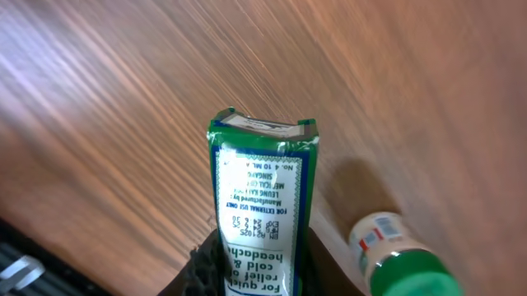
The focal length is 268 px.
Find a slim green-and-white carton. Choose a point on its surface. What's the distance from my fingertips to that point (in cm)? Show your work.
Where the fingertips would meet: at (261, 243), depth ~ 9.5 cm
Slim green-and-white carton: at (262, 197), depth ~ 7.3 cm
Forward = object depth - fingertip depth = 7.3 - 9.5 = -2.2 cm
Right of the fingertips ~ 0.1 cm
Down from the fingertips ~ -2.0 cm
Distance = sqrt(forward**2 + right**2 + down**2) = sqrt((-2.2)**2 + 0.1**2 + (-2.0)**2) = 3.0 cm
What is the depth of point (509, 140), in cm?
25.9
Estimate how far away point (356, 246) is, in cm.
26.4
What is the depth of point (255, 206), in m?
0.07
